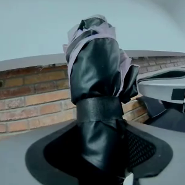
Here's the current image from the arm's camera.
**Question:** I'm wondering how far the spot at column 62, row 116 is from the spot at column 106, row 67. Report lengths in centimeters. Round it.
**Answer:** 47 centimeters

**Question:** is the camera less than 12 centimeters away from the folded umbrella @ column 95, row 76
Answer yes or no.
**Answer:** yes

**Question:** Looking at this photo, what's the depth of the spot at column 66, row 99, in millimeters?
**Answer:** 522 millimeters

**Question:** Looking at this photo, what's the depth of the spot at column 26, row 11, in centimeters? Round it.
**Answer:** 40 centimeters

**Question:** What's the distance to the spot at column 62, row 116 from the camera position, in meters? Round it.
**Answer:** 0.50 meters

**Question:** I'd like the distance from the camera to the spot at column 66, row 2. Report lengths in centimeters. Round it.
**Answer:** 49 centimeters

